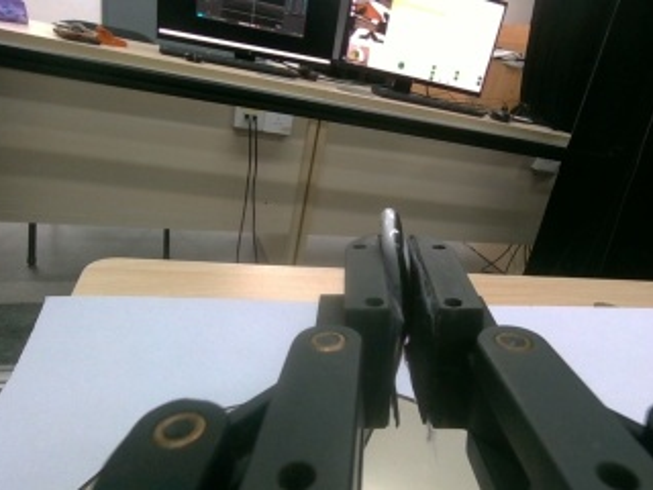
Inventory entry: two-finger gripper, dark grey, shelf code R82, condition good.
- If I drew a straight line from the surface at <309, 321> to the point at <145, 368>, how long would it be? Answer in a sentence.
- The estimated distance from the point at <145, 368> to the surface at <309, 321> is 11.4 cm.
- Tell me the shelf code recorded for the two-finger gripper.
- The gripper's shelf code is R82.
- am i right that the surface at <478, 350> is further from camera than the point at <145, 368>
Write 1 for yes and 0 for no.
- 0
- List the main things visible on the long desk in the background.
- Two monitors, keyboards and some small items
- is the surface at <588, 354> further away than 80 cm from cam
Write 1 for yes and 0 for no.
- 0
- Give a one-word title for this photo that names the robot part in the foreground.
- Gripper
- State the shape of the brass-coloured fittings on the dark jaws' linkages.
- They are round, like small rings.
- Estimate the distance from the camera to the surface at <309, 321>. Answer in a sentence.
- From the lens, the surface at <309, 321> is about 32.7 cm away.
